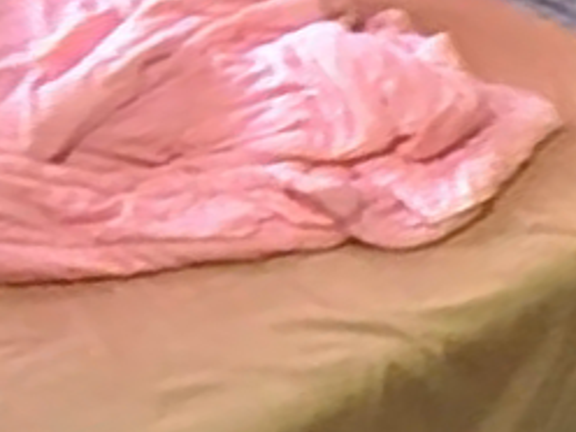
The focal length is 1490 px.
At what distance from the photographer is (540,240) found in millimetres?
1641

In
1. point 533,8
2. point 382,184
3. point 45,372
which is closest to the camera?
point 45,372

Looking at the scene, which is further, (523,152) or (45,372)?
(523,152)

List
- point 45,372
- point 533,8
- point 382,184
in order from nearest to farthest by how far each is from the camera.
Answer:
point 45,372 → point 382,184 → point 533,8

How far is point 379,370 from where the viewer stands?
5.034ft

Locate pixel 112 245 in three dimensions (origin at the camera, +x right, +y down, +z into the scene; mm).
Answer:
(-195, 32, 1667)

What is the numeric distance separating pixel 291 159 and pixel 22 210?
317 millimetres

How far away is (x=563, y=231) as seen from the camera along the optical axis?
1.65 meters

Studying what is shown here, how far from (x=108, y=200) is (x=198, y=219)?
0.11 meters

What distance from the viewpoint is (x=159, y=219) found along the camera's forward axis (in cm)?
166.9

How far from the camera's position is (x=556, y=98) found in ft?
6.17

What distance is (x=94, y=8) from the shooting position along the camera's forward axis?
2.01 m

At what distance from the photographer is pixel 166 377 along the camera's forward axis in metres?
1.53

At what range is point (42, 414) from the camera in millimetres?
1505

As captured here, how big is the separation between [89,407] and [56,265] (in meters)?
0.21

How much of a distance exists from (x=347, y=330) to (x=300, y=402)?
10.6cm

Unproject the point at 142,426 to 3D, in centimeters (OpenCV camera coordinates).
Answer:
(-14.5, 21.1, 150.0)

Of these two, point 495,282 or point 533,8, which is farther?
point 533,8

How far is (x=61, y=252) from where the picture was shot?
166.4 centimetres

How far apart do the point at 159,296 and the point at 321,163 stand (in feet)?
0.83

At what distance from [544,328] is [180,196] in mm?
443

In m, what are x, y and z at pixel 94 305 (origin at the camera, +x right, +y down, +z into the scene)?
(-0.213, 0.098, 1.641)

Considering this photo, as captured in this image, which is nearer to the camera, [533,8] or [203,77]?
[203,77]
